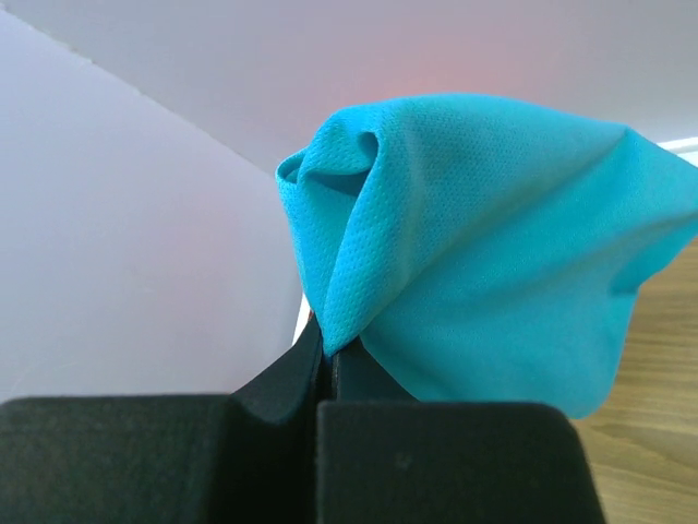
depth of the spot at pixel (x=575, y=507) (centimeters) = 3
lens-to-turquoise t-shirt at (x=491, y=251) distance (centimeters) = 14
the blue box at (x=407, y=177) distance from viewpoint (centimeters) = Blue box not visible
